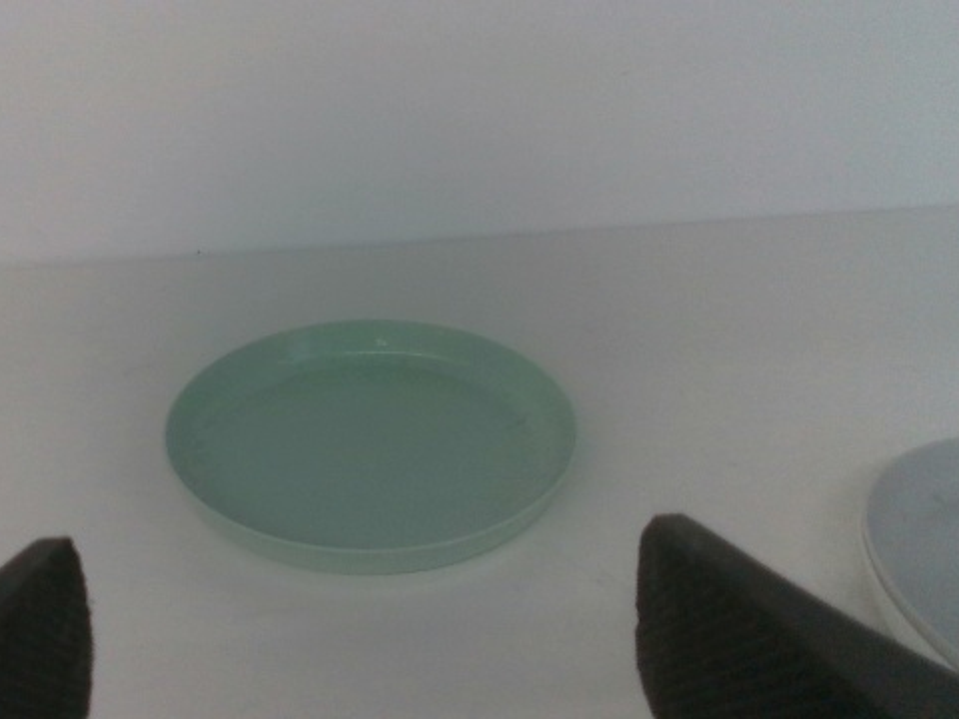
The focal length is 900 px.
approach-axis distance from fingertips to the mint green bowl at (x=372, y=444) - 27.6 centimeters
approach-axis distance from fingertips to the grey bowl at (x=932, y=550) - 19.1 centimeters
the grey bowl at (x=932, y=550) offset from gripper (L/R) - 22.0 centimeters right
